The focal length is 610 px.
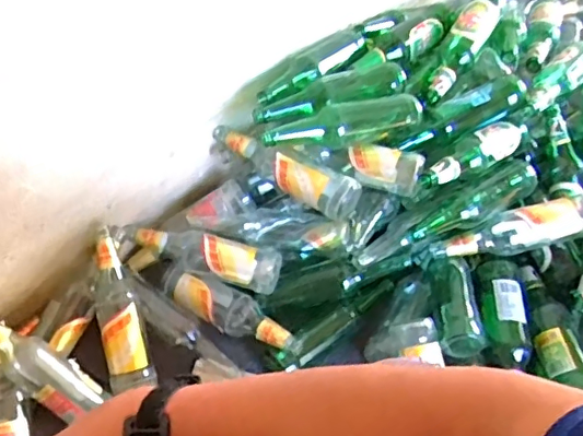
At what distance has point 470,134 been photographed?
0.988 m

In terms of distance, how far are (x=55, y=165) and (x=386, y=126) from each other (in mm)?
505

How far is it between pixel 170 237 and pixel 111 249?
0.107 m

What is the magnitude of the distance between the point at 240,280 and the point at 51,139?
0.356m

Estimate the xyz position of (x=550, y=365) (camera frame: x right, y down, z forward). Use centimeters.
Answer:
(38.8, 22.2, 94.0)

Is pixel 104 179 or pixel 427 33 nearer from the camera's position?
pixel 104 179

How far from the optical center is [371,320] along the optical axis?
3.553 feet

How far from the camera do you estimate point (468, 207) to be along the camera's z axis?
0.930 meters

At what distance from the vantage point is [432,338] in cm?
92.0

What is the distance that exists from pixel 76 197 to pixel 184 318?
0.260 metres

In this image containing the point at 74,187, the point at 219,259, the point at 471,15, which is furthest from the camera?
the point at 471,15

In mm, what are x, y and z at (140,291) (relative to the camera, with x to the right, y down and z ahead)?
(-250, 121, 994)

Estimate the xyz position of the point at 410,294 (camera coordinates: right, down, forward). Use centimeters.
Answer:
(20.3, 13.1, 105.7)

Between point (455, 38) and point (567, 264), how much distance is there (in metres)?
0.430

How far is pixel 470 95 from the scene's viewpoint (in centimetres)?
101.5

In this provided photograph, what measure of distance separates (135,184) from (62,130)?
201 mm

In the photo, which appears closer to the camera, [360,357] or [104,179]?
[104,179]

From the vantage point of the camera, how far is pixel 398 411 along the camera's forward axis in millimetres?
346

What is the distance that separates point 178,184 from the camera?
1.046 meters

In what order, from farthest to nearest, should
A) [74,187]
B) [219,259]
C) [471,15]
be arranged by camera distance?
[471,15] → [219,259] → [74,187]

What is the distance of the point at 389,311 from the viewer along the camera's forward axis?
1.073 m

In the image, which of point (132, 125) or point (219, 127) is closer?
point (132, 125)

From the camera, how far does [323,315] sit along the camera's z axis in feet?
3.381
